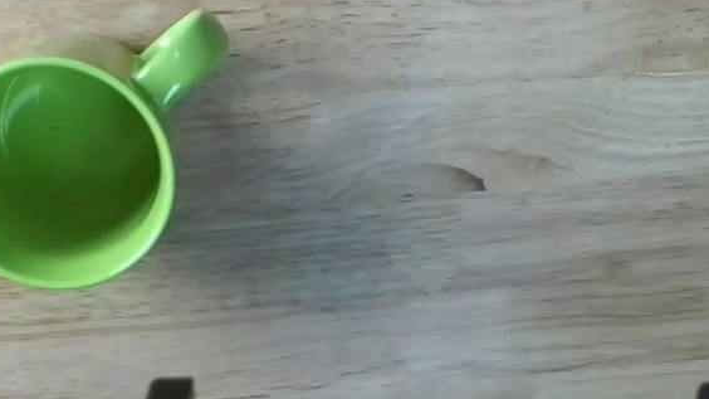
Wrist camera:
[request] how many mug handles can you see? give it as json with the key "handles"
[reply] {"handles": 1}
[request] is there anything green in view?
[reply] yes, there's something bright green on the left side.
[request] How far does the camera sit from the mug seen at (55, 171) (mm)?
[reply] 417
[request] For this image, determine the depth of the surface at (224, 258). Answer in mm.
[reply] 445
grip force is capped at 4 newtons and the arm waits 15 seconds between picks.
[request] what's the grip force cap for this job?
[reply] 4 newtons
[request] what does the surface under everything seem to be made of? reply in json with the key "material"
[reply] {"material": "wood"}
[request] Can you tell how far the surface at (619, 135) is from the camera (mm)?
[reply] 460
